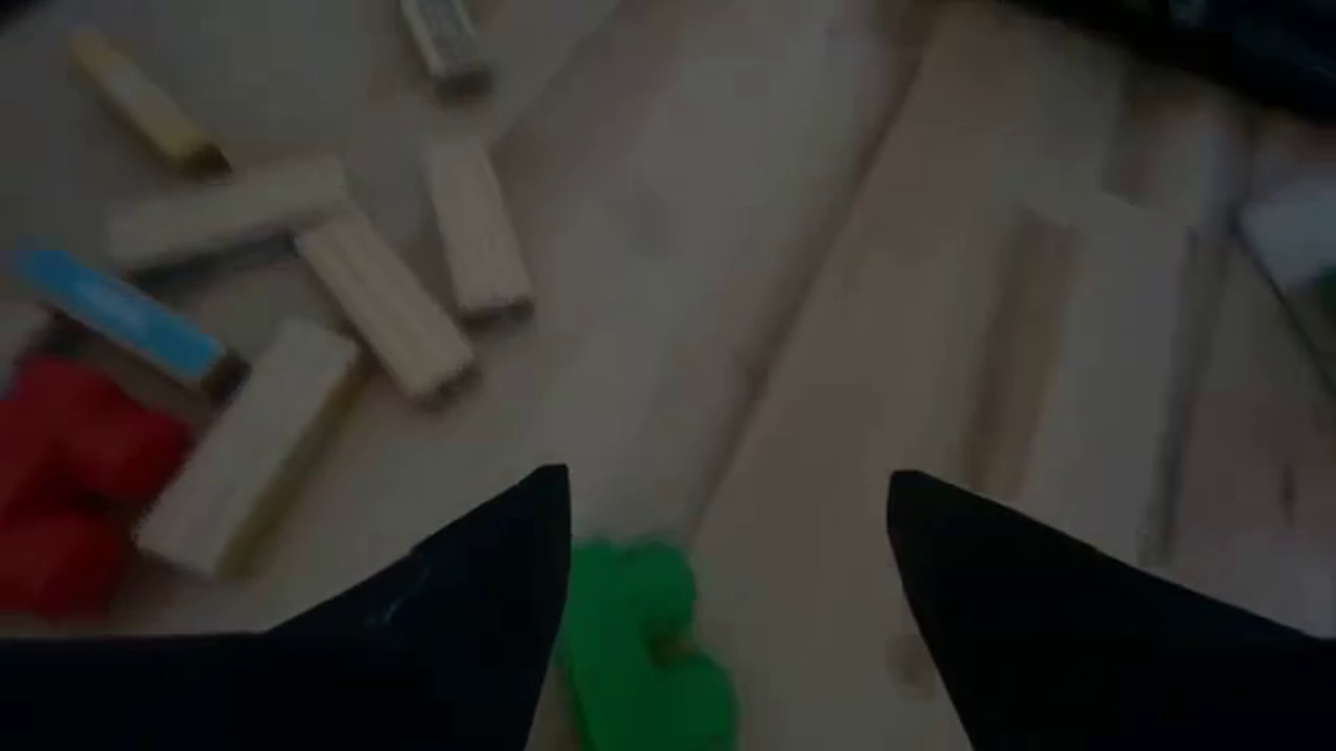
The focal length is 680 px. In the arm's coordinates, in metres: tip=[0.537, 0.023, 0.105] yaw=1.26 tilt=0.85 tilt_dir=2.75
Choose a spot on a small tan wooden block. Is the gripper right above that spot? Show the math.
Small tan wooden block: at (410, 332)
Going straight down, the gripper lands at: (679, 593)
Error right in the image ≈ -0.091 m
Error up in the image ≈ 0.085 m
Image right, in the arm's axes = (cos(yaw), sin(yaw)) = (cos(1.26), sin(1.26)) = (0.306, 0.952)
Image up, in the arm's axes = (-sin(yaw), cos(yaw)) = (-0.952, 0.306)
Move = error right · image right + error up · image up = -0.091 · (0.306, 0.952) + 0.085 · (-0.952, 0.306) = (-0.109, -0.061) m
Goal = tip + move = (0.537, 0.023) + (-0.109, -0.061) = (0.428, -0.038) m
Distance to move = √((-0.109)² + (-0.061)²) = 0.125 m
Lined up (within 0.02 m)? 0.125 ≥ 0.02, so no
